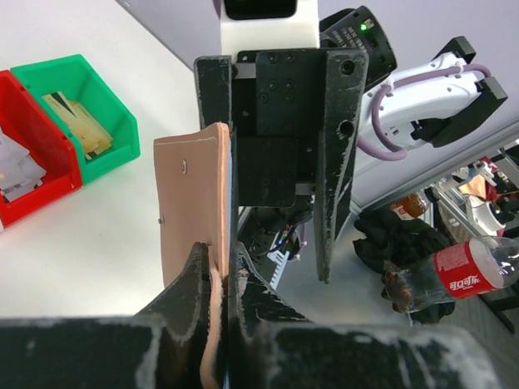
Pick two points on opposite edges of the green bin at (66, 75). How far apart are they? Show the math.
Physical size ≈ 18.3 cm
Edges: (50, 60), (119, 165)
Size in the image = sqrt((119 - 50)^2 + (165 - 60)^2) = 126 px
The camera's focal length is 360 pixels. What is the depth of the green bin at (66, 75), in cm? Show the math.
Distance from the camera = focal length * physical size / size in the image = 360 * 18.3 / 126 = 52.3 cm
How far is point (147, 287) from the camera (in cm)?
53.6
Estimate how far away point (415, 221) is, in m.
0.943
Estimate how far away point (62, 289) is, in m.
0.469
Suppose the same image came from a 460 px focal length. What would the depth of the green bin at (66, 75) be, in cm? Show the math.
Distance from the camera = focal length * physical size / size in the image = 460 * 18.3 / 126 = 66.8 cm
